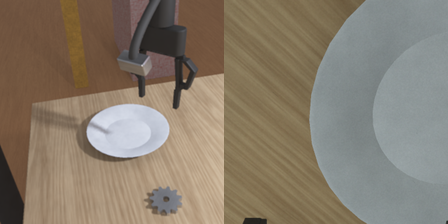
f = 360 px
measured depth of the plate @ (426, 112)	8.9 inches.
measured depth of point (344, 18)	8.3 inches.
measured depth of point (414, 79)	8.7 inches.
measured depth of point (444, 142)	9.2 inches.
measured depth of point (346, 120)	8.7 inches.
